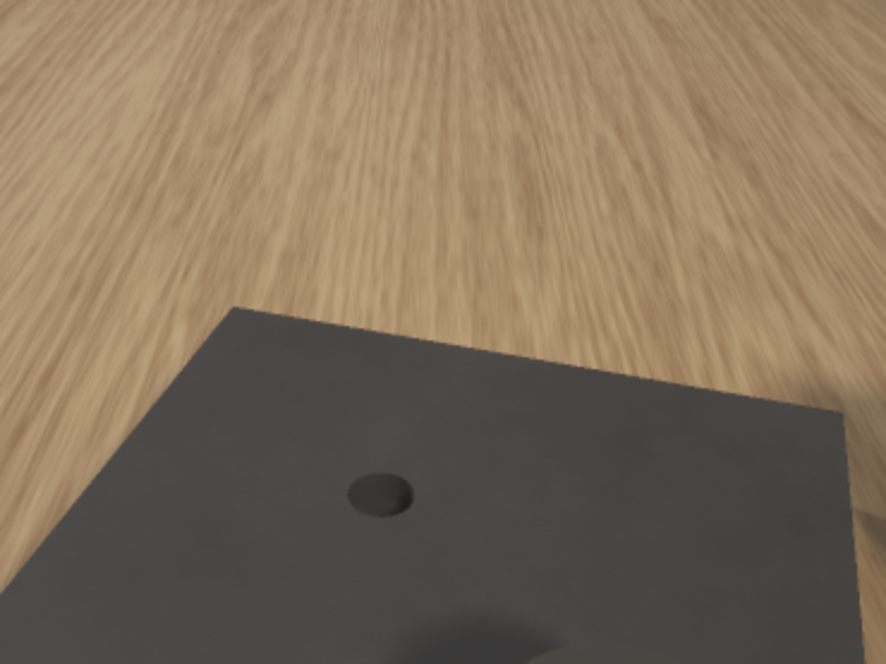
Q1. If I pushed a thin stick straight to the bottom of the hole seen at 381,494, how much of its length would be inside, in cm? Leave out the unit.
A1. 1

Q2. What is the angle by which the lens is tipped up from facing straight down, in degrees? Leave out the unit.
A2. 58

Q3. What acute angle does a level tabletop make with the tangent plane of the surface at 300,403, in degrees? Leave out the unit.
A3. 0

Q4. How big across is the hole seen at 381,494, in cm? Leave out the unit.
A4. 2

